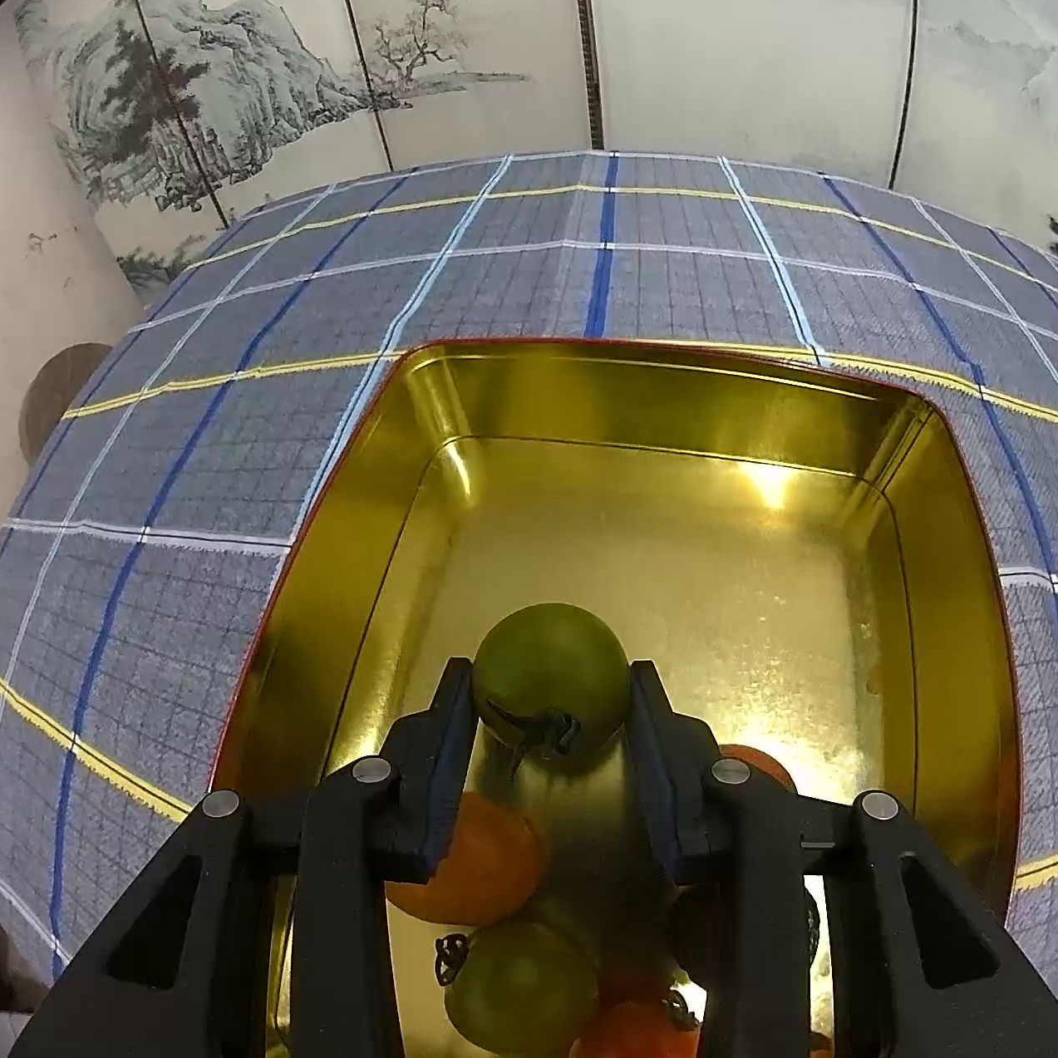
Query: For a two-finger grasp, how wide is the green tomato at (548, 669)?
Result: Approx. 3.3 centimetres.
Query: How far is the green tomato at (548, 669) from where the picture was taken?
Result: Approx. 10.2 centimetres.
